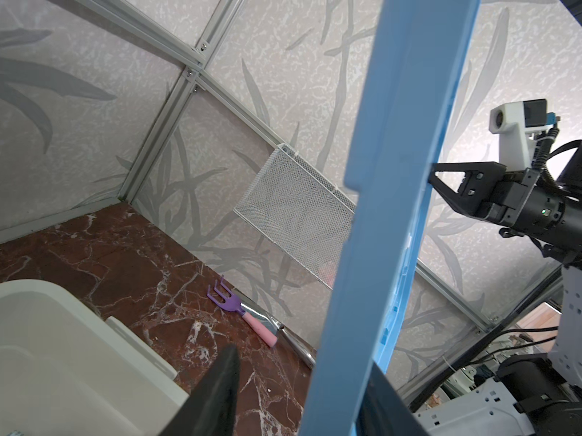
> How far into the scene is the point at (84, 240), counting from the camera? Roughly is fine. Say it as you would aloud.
forty-nine centimetres
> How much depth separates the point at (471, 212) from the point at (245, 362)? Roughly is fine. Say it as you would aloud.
twenty-three centimetres
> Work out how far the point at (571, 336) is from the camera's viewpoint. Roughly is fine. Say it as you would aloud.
thirty-six centimetres
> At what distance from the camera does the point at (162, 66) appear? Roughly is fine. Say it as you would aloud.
fifty-one centimetres
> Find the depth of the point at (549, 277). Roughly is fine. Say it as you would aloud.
sixty-four centimetres
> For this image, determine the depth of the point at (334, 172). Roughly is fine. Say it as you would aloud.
sixty-four centimetres
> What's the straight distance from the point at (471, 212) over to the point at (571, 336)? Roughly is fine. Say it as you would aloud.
twenty-six centimetres
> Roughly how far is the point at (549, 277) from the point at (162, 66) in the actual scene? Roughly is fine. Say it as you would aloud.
one hundred six centimetres
